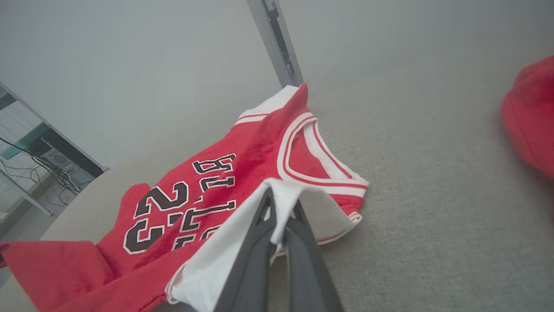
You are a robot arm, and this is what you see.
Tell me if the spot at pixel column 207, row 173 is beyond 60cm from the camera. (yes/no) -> no
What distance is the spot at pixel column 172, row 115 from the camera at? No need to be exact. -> 72cm
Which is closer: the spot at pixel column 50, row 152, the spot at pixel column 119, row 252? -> the spot at pixel column 119, row 252
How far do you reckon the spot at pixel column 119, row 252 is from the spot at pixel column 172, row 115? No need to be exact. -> 58cm
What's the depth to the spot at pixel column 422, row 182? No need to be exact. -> 19cm
